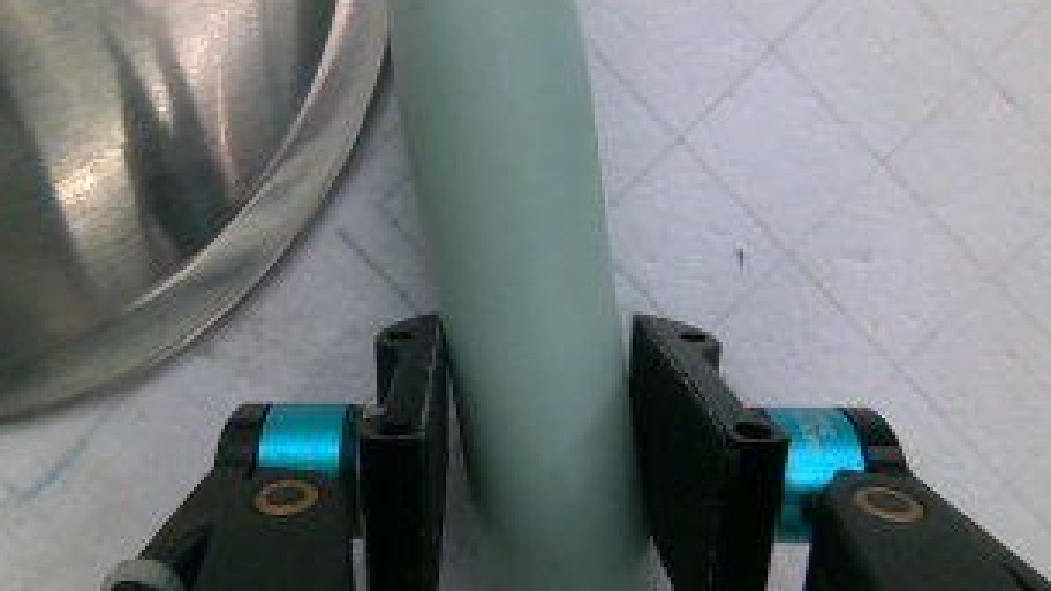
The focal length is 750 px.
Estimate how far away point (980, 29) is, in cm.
11.1
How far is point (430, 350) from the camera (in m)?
0.085
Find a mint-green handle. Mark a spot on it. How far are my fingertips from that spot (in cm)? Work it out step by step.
Where the fingertips would meet: at (531, 391), depth ≈ 11.4 cm
Mint-green handle: at (485, 22), depth ≈ 9.3 cm
Ahead = object depth - fingertip depth = 9.3 - 11.4 = -2.1 cm
Right of the fingertips ≈ -0.7 cm
Down from the fingertips ≈ -4.7 cm
Distance = √(ahead² + right² + down²) = √((-2.1)² + (-0.7)² + (-4.7)²) = 5.2 cm
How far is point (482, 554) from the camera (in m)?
0.087
